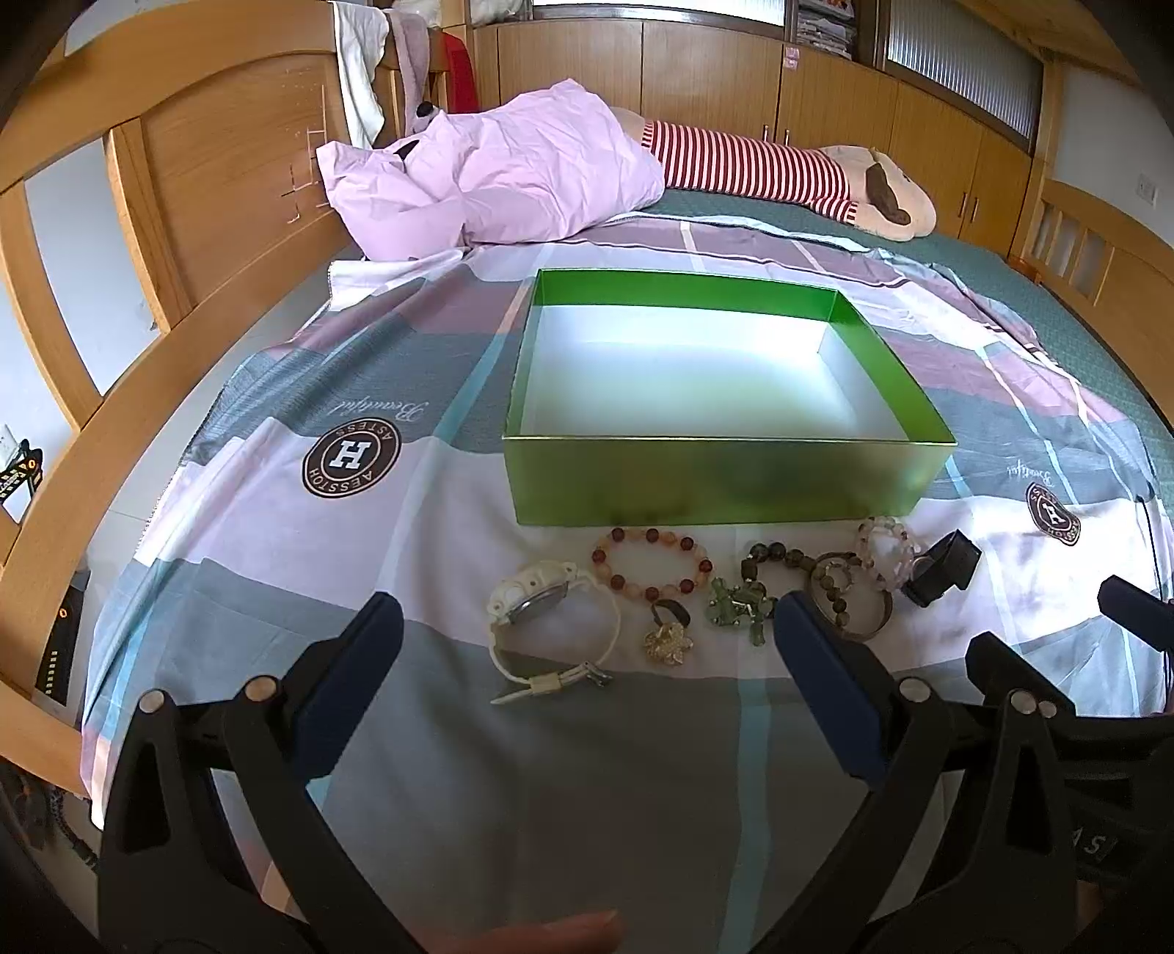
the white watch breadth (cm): 6.7
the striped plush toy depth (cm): 77.0
